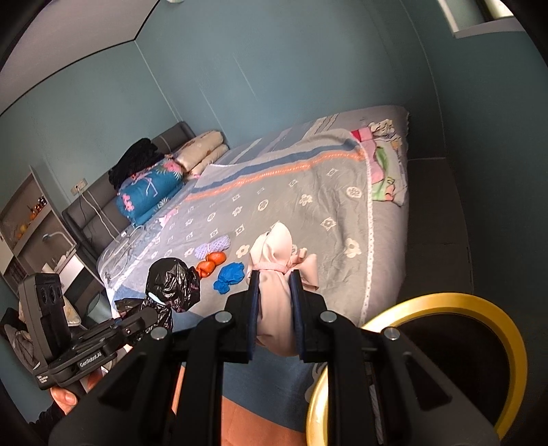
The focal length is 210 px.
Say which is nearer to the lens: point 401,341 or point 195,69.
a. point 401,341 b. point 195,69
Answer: a.
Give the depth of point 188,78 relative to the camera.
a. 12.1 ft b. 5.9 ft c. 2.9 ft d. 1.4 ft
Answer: b.
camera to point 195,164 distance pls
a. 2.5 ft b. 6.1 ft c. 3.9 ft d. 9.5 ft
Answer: b.
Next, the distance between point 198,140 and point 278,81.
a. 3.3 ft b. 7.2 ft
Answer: a.
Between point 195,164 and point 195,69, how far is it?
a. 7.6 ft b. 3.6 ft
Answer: b.
